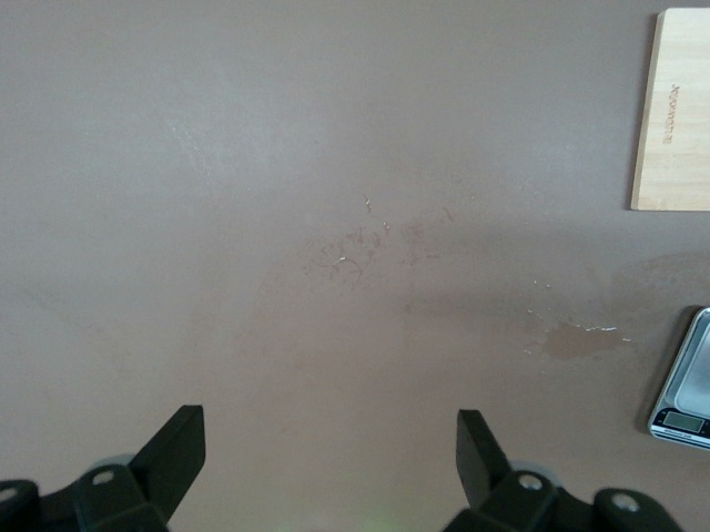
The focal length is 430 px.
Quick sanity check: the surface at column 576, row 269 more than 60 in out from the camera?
no

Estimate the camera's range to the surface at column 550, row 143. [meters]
about 0.557 m

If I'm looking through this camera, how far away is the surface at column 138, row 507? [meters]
about 0.092 m

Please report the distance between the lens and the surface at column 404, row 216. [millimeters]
about 579 mm

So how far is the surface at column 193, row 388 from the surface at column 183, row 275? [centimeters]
about 17.1 cm

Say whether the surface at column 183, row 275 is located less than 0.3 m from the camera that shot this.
no

